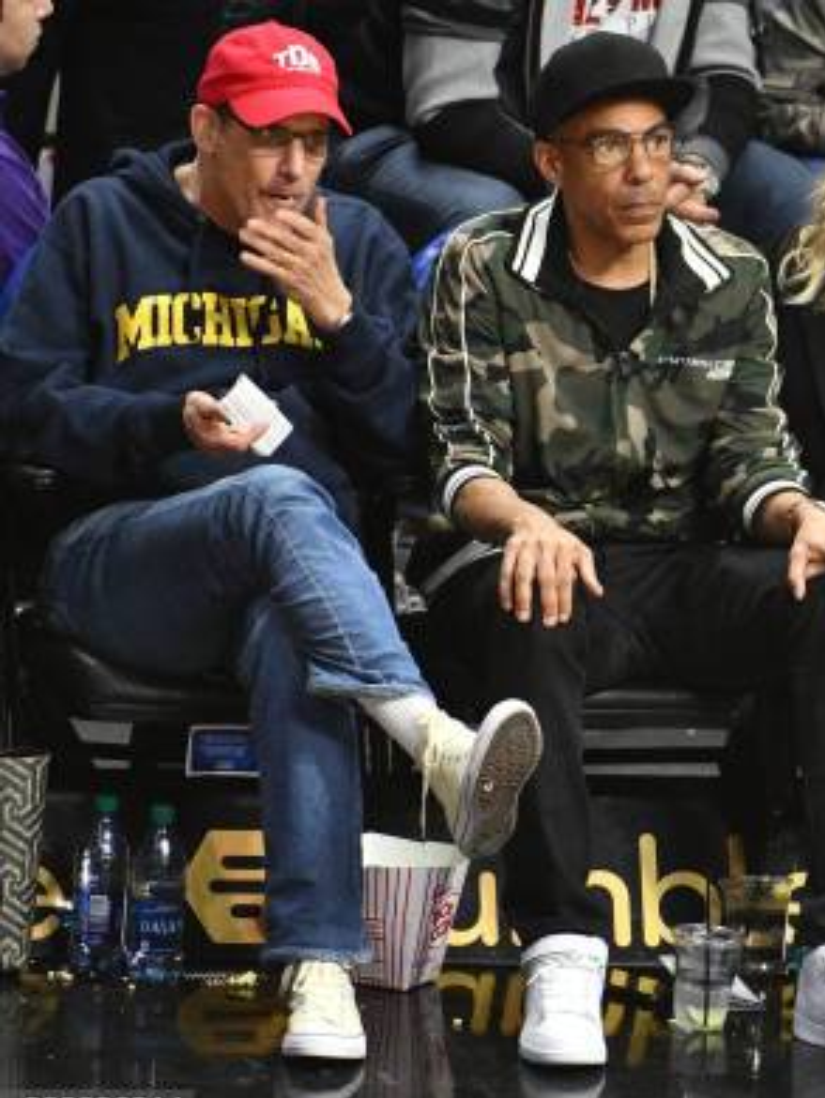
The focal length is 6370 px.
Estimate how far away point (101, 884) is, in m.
10.789
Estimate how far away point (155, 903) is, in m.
10.773
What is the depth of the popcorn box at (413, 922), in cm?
1068.0
